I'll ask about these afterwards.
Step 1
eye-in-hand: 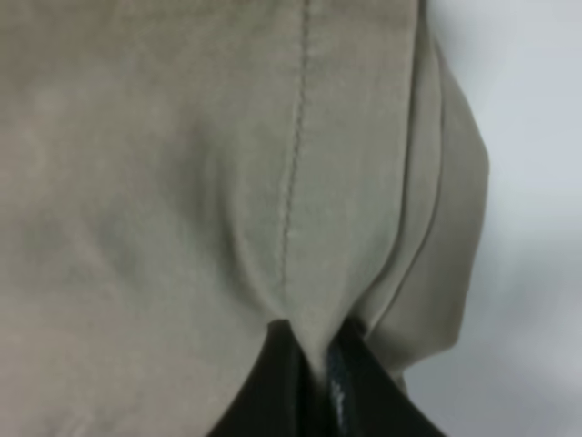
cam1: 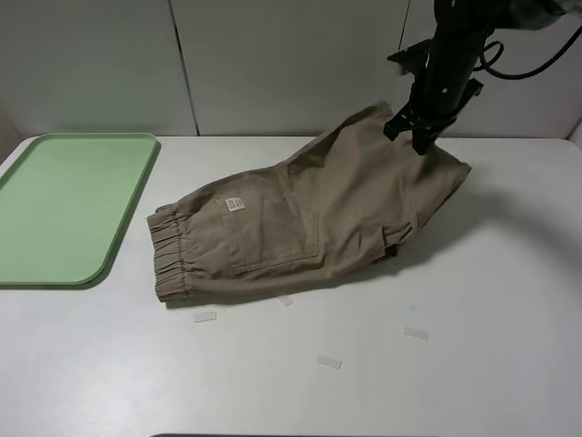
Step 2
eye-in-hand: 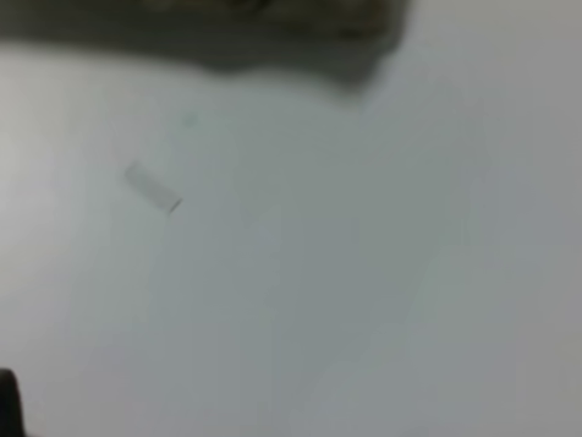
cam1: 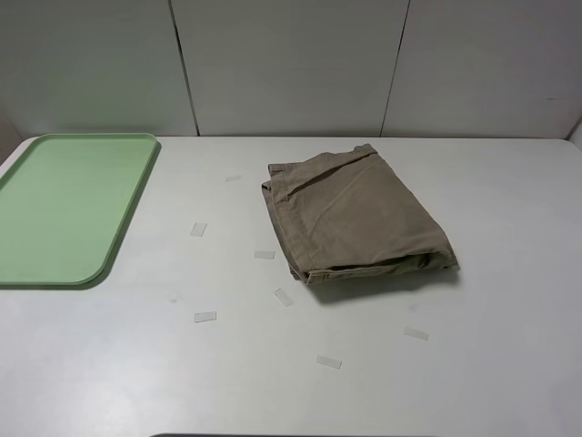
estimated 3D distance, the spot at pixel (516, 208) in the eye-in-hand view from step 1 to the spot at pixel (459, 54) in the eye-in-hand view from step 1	6.8cm
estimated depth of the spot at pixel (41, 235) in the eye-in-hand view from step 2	34.7cm
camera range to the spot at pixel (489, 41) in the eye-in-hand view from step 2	37.6cm
